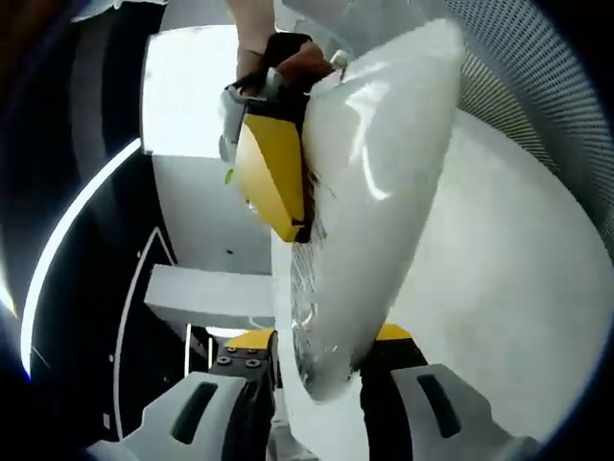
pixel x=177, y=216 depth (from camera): 288.1 centimeters.
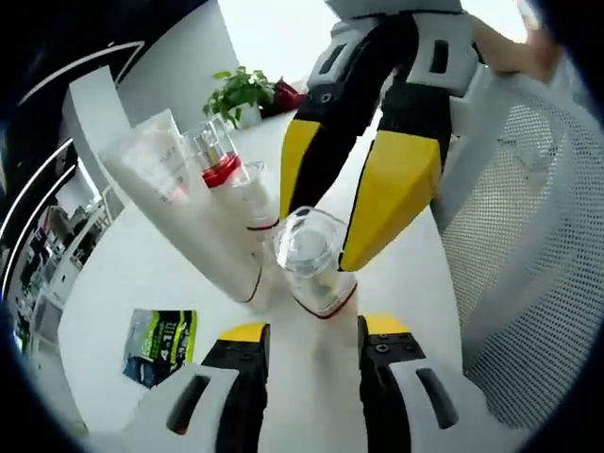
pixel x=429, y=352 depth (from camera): 11.6 centimeters.
